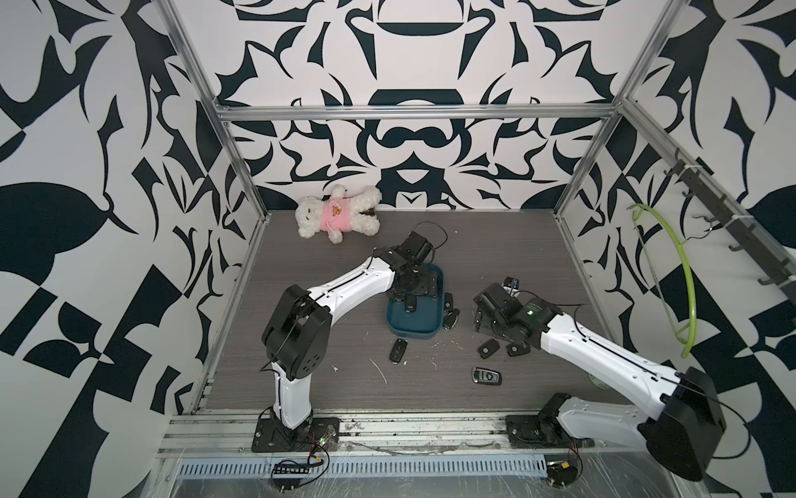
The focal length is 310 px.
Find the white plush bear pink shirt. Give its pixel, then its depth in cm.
(336, 215), 110.1 cm
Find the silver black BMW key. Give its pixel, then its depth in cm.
(480, 376), 82.8 cm
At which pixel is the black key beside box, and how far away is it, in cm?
(451, 317), 94.6 cm
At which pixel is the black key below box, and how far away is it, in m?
(398, 350), 0.868 m
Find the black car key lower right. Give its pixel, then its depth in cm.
(512, 349), 87.3 cm
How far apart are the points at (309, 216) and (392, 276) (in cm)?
56.6
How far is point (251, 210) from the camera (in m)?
1.216
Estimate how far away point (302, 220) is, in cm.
110.3
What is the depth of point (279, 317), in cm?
50.3
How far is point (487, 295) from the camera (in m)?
0.639
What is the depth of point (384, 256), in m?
0.655
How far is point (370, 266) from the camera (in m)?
0.605
